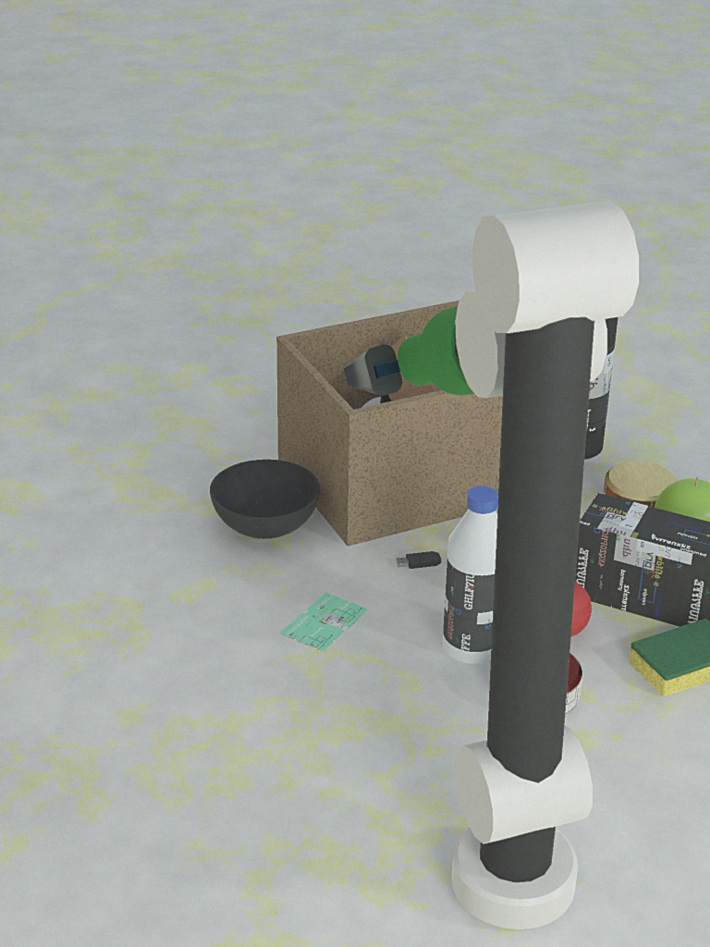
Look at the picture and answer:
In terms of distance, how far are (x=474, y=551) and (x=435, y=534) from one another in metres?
0.26

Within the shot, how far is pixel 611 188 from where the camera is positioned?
8.806 feet

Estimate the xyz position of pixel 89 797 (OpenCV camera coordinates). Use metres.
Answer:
(-0.241, 0.293, 1.422)

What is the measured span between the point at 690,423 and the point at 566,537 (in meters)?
0.92

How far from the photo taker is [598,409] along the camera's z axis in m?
1.90

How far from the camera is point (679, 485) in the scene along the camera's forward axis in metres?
1.74

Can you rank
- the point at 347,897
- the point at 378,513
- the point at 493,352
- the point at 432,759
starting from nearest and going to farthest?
the point at 493,352, the point at 347,897, the point at 432,759, the point at 378,513

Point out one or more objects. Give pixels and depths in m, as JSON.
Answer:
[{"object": "plug", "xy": [420, 559], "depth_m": 1.731}, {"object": "card", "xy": [324, 621], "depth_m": 1.646}]

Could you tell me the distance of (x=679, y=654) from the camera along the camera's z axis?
1567 mm

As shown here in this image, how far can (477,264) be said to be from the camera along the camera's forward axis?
1077 millimetres

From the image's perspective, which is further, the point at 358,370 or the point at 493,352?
the point at 358,370

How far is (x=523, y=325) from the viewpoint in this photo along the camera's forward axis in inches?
40.99

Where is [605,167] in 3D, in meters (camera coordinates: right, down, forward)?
(0.440, -0.538, 2.764)

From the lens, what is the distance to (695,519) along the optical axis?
1.65 metres

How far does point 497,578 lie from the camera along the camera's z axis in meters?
1.17

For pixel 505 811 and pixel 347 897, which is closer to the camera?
pixel 505 811

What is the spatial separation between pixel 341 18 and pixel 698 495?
2112mm

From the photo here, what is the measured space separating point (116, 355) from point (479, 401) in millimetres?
616
